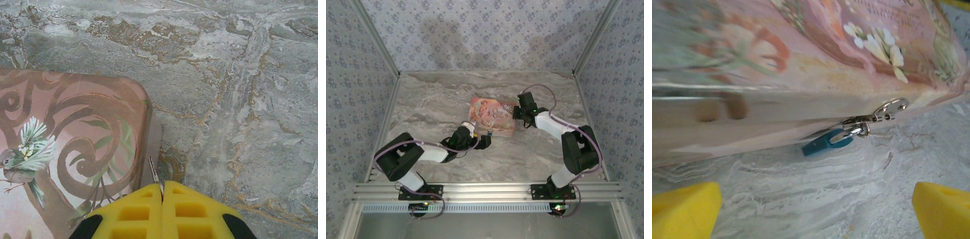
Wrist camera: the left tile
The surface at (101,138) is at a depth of 3.7 inches.
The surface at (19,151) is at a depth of 3.8 inches.
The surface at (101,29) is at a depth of 8.3 inches.
